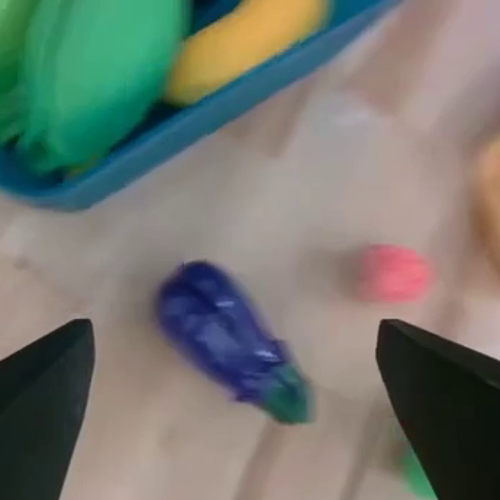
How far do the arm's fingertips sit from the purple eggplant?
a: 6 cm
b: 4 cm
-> a
